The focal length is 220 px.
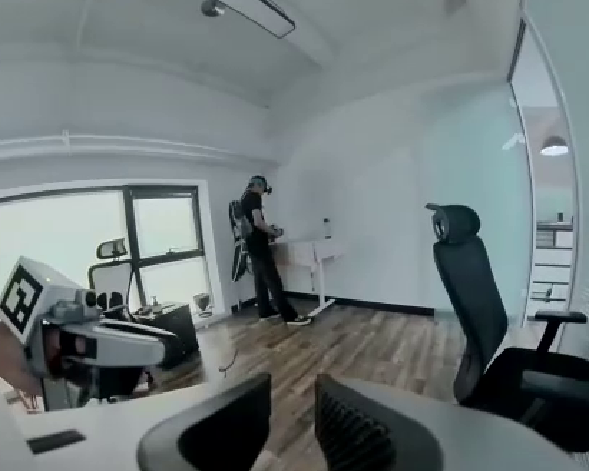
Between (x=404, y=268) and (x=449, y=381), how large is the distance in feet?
4.284

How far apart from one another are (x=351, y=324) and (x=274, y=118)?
10.127 ft

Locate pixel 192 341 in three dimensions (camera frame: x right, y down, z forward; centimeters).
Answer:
(-99.9, 99.9, 181.6)

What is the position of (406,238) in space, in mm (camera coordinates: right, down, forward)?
(1189, 5, 2164)

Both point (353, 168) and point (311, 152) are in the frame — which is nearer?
point (353, 168)

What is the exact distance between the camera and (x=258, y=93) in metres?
3.140

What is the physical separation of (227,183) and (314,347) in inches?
92.66

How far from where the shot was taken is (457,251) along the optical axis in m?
0.693

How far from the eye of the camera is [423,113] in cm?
193.5

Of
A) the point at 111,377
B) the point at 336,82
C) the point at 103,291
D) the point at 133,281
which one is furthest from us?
the point at 336,82

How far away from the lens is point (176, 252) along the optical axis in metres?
2.618

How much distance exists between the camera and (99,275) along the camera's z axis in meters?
1.573

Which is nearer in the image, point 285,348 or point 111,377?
point 111,377

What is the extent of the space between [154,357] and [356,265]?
2578mm

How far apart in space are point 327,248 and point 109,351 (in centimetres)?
234.9

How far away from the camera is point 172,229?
2608 millimetres

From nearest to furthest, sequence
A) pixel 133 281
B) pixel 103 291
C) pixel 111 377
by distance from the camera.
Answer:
1. pixel 111 377
2. pixel 103 291
3. pixel 133 281

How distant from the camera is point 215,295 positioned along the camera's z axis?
2806 millimetres

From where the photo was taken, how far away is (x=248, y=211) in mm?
2321

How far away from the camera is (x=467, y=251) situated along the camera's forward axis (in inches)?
28.99

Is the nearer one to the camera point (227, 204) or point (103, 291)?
point (103, 291)

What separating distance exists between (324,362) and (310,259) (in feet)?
3.544

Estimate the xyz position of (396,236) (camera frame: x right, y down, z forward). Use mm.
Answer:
(1104, -6, 2234)
